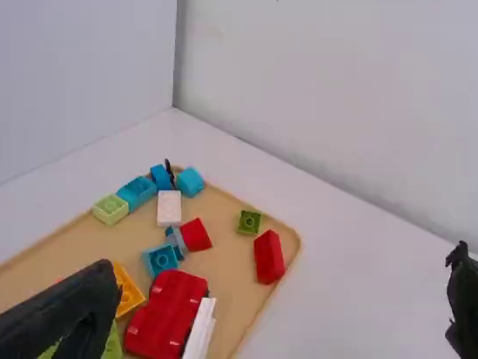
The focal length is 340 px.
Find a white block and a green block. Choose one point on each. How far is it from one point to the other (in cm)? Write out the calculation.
White block: pixel (170, 208), depth ≈ 48.7 cm
Green block: pixel (248, 220), depth ≈ 49.8 cm
Offset in the image plane ≈ 11.3 cm
Depth offset = 49.8 - 48.7 = 1.1 cm
Distance = √(offset in the image plane² + depth offset²) = √(11.3² + 1.1²) = 11.4 cm
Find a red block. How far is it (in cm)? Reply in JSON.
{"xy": [269, 258], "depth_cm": 43.6}
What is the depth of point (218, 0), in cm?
63.3
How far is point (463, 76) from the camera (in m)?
0.503
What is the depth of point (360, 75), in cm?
57.2
